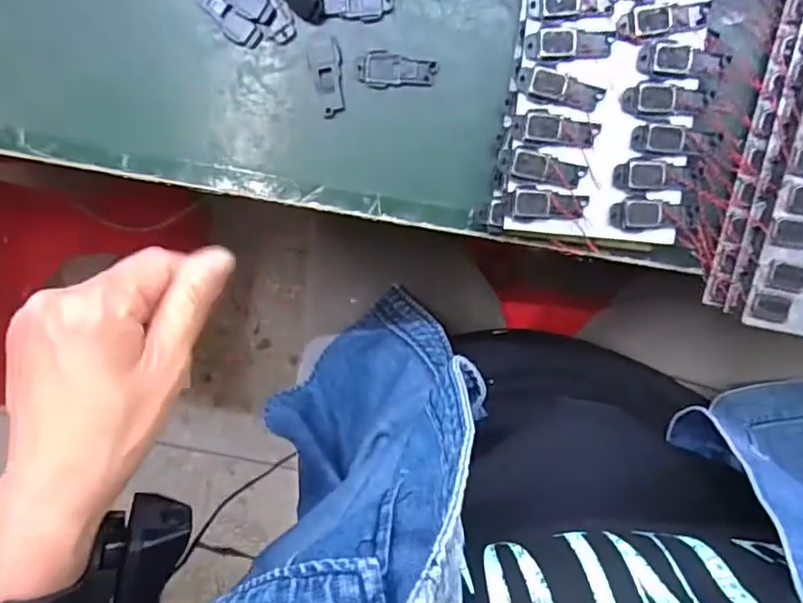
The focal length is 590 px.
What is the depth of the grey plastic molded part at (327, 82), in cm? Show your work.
Edges: (321, 35), (332, 117)
Real size ≈ 4.1 cm
Size in the image = √((332 − 321)² + (117 − 35)²) = 83 px
Distance = focal length × real size / size in the image = 590 × 4.1 / 83 = 29.1 cm
